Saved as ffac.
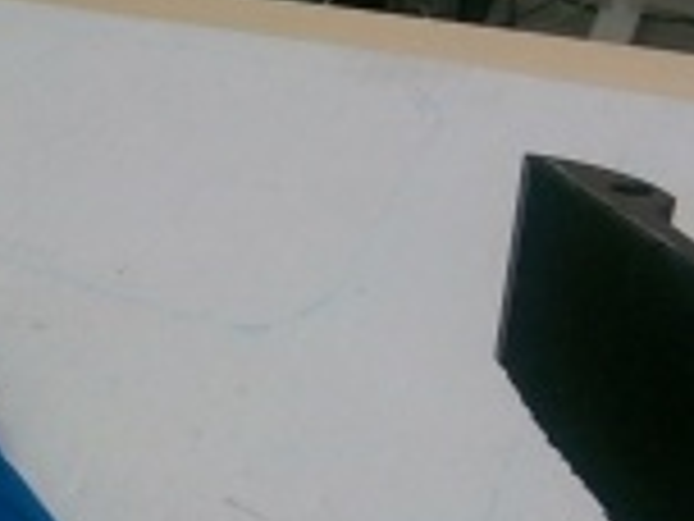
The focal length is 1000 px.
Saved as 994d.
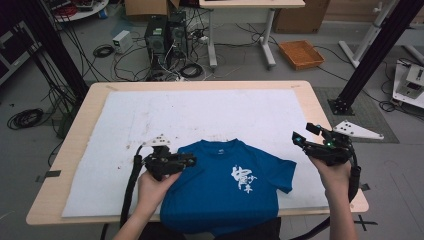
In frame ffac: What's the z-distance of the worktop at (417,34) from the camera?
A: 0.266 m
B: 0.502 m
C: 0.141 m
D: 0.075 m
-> B
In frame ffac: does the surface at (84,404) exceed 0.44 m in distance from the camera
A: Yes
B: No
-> B
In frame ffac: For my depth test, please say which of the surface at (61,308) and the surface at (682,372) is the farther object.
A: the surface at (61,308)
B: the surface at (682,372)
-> A
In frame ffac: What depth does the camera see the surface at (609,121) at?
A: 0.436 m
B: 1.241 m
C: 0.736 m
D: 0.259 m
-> A
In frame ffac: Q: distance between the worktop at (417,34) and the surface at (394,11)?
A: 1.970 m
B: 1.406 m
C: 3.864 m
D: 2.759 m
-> B
